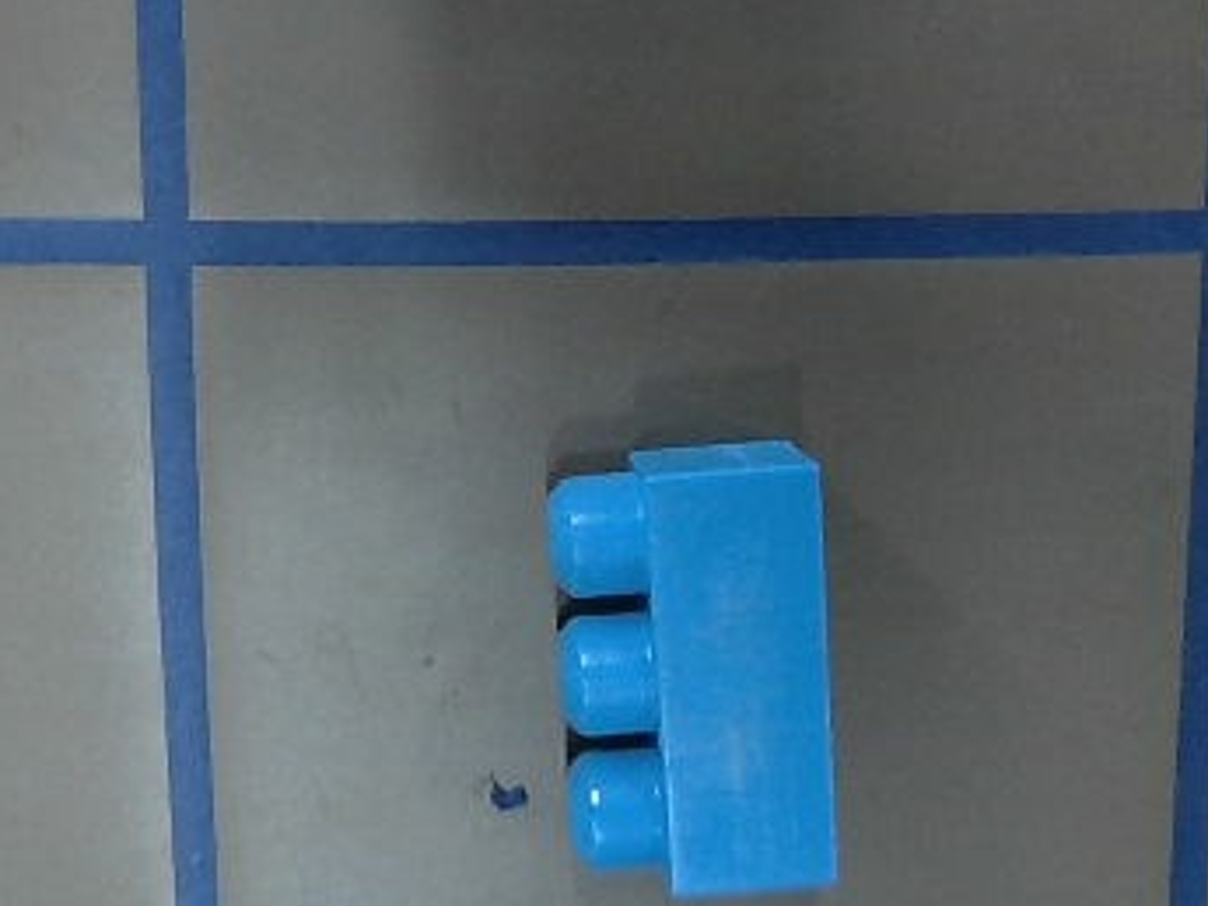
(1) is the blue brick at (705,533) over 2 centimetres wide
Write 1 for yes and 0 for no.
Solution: 1
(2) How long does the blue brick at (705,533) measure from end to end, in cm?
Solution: It's about 10 centimetres long.
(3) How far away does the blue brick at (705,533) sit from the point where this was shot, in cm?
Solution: It's 34 centimetres away.
